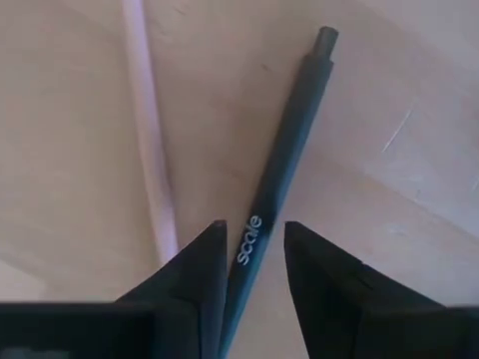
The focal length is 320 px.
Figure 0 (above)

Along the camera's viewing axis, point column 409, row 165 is 12 centimeters out.
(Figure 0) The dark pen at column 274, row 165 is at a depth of 11 centimeters.
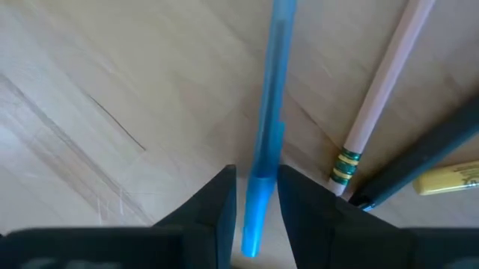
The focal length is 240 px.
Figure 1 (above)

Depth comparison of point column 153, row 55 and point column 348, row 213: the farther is point column 153, row 55.
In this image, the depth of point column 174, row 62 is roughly 10 centimeters.
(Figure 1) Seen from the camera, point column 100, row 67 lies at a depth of 10 centimeters.
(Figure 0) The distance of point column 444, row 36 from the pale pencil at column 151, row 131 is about 10 centimeters.
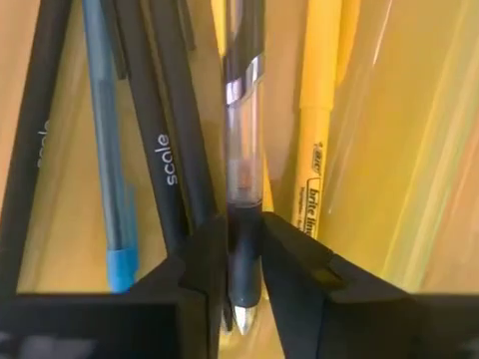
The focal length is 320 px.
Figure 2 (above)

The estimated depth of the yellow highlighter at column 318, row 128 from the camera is 11 centimeters.
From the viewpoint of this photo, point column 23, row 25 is 11 centimeters away.
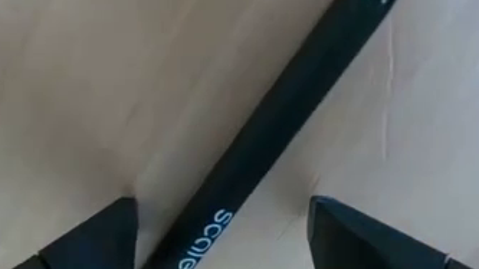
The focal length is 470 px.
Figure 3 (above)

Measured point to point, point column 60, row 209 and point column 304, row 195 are 6 centimeters apart.
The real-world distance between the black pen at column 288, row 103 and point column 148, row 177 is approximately 3 centimeters.
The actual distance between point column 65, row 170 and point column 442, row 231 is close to 9 centimeters.
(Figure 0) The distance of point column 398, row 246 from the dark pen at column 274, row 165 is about 6 centimeters.
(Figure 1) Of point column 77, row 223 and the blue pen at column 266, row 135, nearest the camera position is the blue pen at column 266, row 135.
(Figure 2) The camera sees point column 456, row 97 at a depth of 12 centimeters.
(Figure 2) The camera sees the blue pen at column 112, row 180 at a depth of 11 centimeters.
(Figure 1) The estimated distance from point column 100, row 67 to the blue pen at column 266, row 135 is 8 centimeters.
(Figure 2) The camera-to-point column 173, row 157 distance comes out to 11 centimeters.
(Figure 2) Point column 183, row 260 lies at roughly 7 centimeters from the camera.
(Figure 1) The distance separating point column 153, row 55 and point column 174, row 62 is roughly 1 centimeter.
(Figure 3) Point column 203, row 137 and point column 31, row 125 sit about 4 centimeters from each other.
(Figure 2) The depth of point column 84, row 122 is 11 centimeters.
